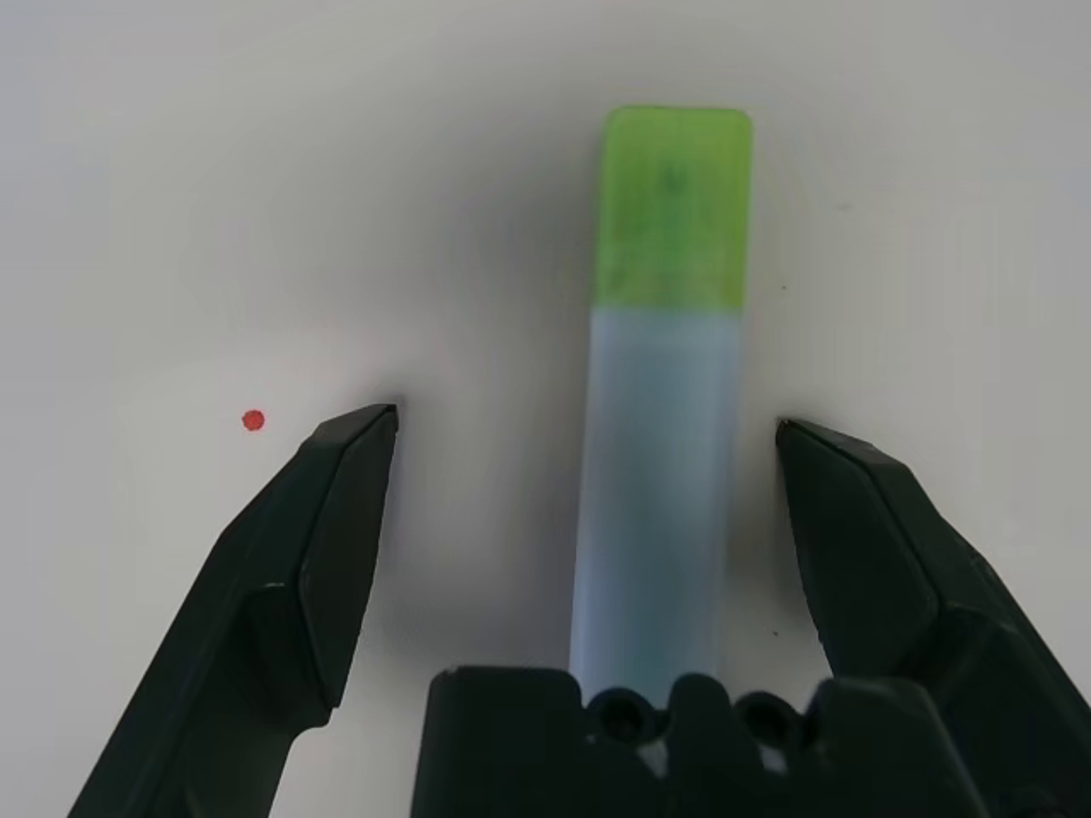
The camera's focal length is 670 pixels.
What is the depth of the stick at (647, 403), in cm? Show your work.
Physical span ≈ 2.5 cm
Edge pixels: (587, 399), (736, 409)
Apparent span = √((736 − 587)² + (409 − 399)²) = 149 px
Depth = focal length × physical span / apparent span = 670 × 2.5 / 149 = 11.2 cm
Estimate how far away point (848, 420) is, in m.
0.11
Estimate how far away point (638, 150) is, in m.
0.11
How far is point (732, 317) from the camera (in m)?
0.11
